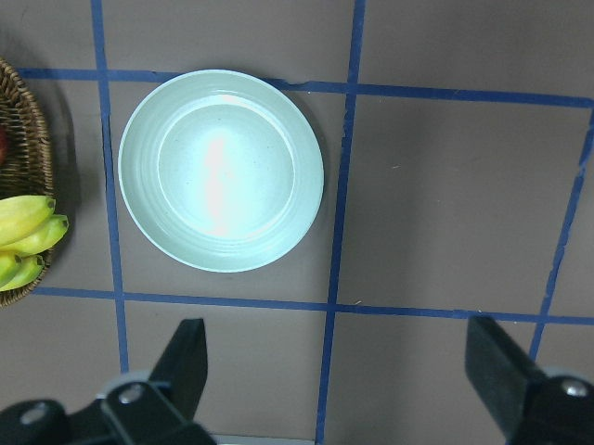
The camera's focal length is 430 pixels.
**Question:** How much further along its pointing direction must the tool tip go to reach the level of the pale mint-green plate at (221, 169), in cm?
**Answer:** 28.1 centimetres

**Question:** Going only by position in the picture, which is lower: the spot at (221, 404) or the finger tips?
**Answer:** the spot at (221, 404)

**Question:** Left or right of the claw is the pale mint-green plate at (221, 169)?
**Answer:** left

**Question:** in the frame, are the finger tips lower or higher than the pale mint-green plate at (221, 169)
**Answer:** lower

